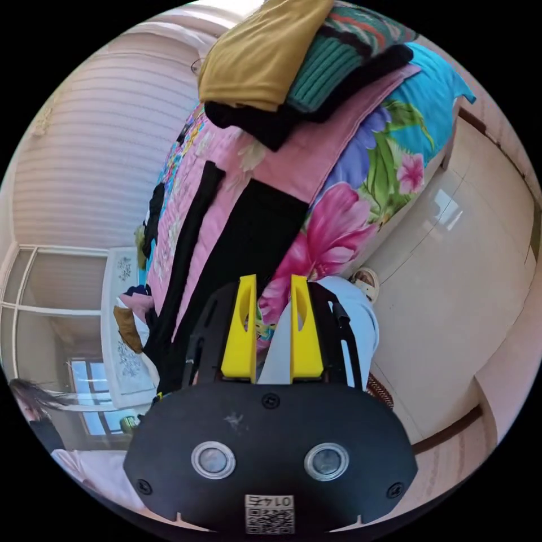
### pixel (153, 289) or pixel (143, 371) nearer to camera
pixel (153, 289)

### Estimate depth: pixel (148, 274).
33.3 inches

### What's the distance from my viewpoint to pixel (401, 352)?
18.7 inches

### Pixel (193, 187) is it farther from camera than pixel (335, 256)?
yep

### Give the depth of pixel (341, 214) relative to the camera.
6.3 inches

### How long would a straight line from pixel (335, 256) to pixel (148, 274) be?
43.2 inches

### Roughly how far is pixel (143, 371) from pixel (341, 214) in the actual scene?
60.7 inches

